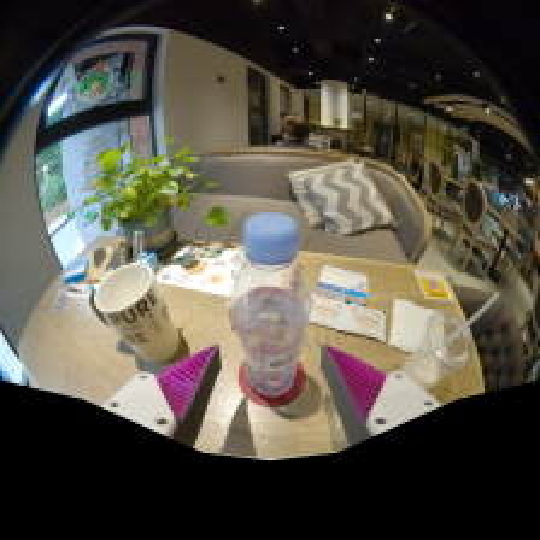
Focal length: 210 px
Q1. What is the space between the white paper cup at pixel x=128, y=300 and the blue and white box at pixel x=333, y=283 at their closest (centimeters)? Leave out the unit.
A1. 24.0

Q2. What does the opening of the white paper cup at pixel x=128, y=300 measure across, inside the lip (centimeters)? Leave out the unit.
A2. 8.7

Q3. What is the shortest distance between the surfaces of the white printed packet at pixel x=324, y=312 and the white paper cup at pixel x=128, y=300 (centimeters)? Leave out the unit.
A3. 20.2

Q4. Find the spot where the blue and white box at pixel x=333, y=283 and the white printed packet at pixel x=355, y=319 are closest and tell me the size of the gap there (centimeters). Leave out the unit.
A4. 1.0

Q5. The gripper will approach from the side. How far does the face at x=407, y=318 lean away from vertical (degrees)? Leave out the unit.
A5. 89

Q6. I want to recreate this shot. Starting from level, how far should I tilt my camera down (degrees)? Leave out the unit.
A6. 39

